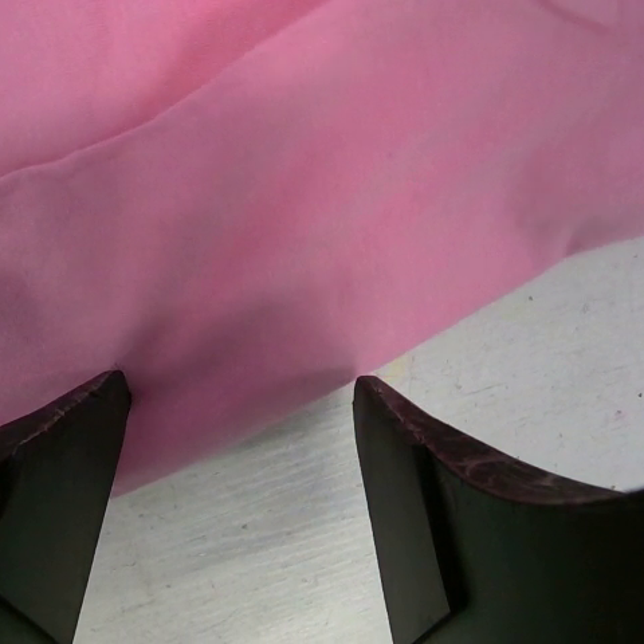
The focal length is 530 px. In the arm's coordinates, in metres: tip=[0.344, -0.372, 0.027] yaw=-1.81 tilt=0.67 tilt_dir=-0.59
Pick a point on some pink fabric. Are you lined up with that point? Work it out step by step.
Pink fabric: pixel (226, 200)
Spot straight below the gripper: (232, 380)
Offset right in the image ≈ -0.001 m
Offset up in the image ≈ 0.051 m
Image right, in the arm's axes = (cos(yaw), sin(yaw)) = (cos(-1.81), sin(-1.81)) = (-0.237, -0.972)
Image up, in the arm's axes = (-sin(yaw), cos(yaw)) = (0.972, -0.237)
Move = offset right × image right + offset up × image up = -0.001 × (-0.237, -0.972) + 0.051 × (0.972, -0.237) = (0.050, -0.011) m
Goal = tip + move = (0.344, -0.372) + (0.050, -0.011) = (0.394, -0.383) m
Distance to move = √(0.050² + (-0.011)²) = 0.051 m
Lined up (within 0.02 m)? 0.051 ≥ 0.02, so no
